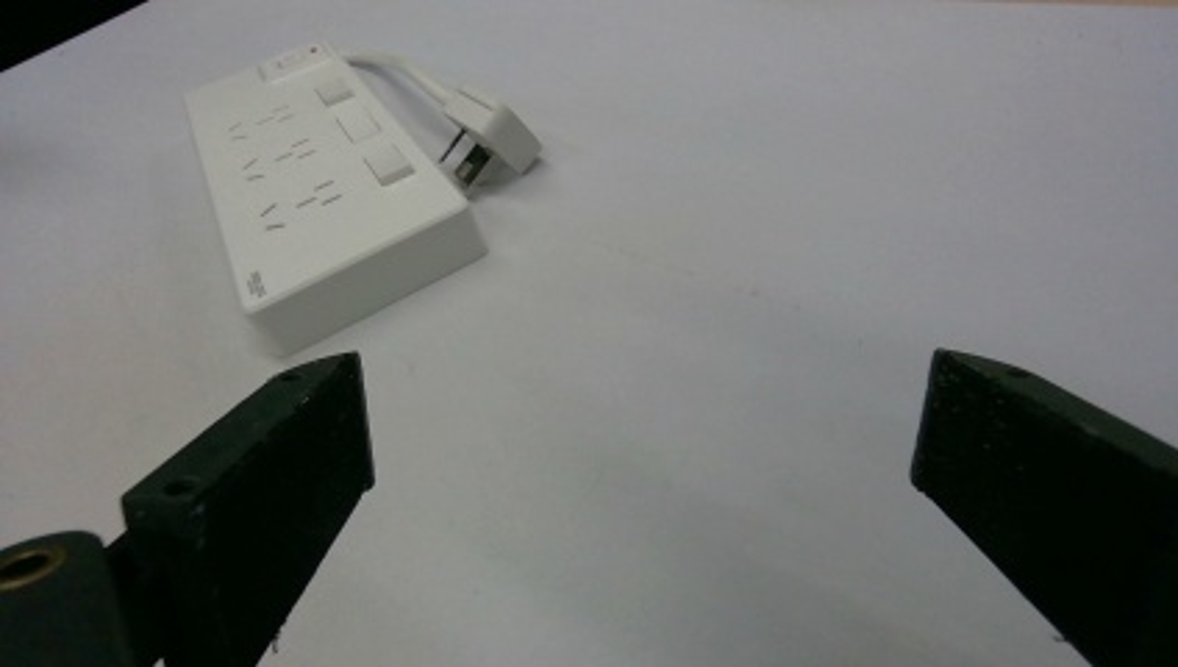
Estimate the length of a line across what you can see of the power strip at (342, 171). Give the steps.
Actual size ≈ 8.3 cm
Endpoints: (221, 232), (410, 138)
Size in the image = √((410 − 221)² + (232 − 138)²) = 211 px
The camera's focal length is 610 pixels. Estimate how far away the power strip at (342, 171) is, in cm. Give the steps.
Depth = focal length × actual size ÷ size in the image = 610 × 8.3 ÷ 211 = 24.0 cm
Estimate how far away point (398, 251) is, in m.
0.216
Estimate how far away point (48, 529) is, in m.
0.184
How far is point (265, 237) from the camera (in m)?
0.227
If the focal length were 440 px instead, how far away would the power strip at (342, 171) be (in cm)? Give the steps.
Depth = focal length × actual size ÷ size in the image = 440 × 8.3 ÷ 211 = 17.3 cm
